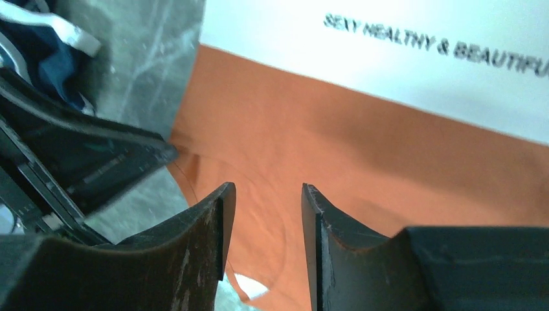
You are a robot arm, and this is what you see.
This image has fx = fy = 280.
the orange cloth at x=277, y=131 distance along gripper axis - 7.0 cm
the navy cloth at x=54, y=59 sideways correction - 20.3 cm left
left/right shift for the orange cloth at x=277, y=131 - 0.4 cm right
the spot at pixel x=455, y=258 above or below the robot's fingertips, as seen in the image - below
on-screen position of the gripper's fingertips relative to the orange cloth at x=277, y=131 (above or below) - below
